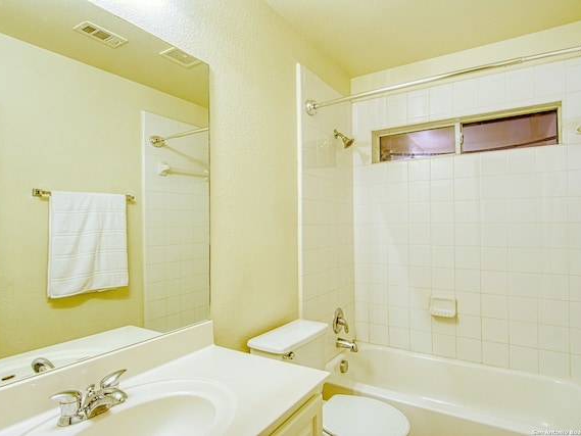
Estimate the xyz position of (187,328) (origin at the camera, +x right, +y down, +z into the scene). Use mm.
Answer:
(-399, 428, 1313)

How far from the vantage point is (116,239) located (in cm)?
114

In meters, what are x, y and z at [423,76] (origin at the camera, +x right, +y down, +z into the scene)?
(0.97, -1.04, 2.43)

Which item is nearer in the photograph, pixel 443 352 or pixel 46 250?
pixel 46 250

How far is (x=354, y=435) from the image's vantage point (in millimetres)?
1520

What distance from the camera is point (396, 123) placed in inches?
98.5

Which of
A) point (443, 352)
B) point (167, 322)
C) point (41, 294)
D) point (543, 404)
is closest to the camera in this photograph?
point (41, 294)

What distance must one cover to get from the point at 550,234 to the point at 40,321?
252 centimetres

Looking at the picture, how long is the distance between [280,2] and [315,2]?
0.18m

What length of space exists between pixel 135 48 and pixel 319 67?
1360 millimetres

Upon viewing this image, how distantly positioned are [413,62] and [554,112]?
980 mm

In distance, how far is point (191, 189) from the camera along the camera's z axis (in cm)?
137

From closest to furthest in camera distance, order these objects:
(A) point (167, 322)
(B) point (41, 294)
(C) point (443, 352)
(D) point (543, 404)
(B) point (41, 294)
(A) point (167, 322)
(D) point (543, 404)
(C) point (443, 352)

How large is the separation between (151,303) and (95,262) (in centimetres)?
26

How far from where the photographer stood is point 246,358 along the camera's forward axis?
124cm

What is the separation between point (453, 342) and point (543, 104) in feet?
5.40

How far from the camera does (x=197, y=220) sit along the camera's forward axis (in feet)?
4.52

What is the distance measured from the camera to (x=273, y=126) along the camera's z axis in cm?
180

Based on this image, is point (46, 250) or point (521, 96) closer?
point (46, 250)

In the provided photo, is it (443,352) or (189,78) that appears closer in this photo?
(189,78)

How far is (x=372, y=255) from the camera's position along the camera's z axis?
2.60m

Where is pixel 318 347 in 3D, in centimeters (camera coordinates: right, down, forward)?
(15, 68, 175)

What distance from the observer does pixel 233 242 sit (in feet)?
5.08
